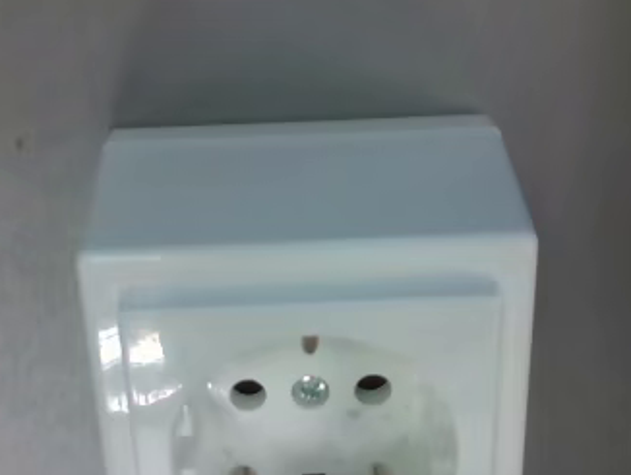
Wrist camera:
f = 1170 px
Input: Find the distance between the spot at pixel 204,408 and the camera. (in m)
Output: The camera is 0.170 metres from the spot at pixel 204,408.
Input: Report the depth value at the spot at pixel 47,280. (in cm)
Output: Roughly 20.3 centimetres from the viewpoint.
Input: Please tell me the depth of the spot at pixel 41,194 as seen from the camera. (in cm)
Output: About 19.7 centimetres.
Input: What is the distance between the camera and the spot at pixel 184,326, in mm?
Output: It's 155 millimetres away.
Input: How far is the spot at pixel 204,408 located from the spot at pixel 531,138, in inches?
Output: I'd say 2.8 inches.
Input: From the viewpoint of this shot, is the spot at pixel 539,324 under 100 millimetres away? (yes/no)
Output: no
